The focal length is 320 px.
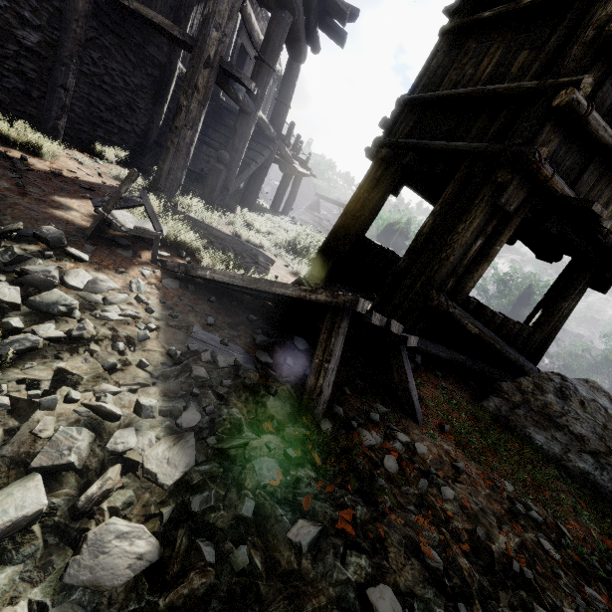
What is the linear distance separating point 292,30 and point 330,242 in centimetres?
493

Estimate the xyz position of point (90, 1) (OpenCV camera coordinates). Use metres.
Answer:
(-3.35, -4.71, 4.96)

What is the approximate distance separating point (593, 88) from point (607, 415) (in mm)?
4056

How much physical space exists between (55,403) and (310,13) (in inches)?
372

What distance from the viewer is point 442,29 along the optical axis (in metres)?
6.18

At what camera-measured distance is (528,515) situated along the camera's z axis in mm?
2416

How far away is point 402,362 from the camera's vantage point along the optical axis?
3033 millimetres

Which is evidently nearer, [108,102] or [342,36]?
[108,102]

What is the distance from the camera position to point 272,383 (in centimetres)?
236

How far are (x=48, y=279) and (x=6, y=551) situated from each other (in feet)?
5.22

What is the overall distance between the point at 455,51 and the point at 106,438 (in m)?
7.77

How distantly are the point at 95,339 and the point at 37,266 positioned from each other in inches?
28.8

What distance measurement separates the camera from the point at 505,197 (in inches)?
160

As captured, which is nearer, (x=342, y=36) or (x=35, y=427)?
(x=35, y=427)

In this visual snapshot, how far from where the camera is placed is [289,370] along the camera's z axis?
2.62m

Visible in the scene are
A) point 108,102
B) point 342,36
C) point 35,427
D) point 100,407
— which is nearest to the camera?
point 35,427

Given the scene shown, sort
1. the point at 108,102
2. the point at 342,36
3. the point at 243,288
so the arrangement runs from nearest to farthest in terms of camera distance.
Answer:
the point at 243,288 < the point at 108,102 < the point at 342,36

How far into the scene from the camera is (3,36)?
418 cm

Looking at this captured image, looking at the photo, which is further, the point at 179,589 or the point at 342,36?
the point at 342,36

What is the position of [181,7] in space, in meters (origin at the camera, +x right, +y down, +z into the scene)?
(-2.62, -6.27, 6.75)

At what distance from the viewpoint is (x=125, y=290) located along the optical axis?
8.33 ft

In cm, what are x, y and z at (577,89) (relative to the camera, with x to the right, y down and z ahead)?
(311, -249, 371)

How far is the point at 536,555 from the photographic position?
206 cm
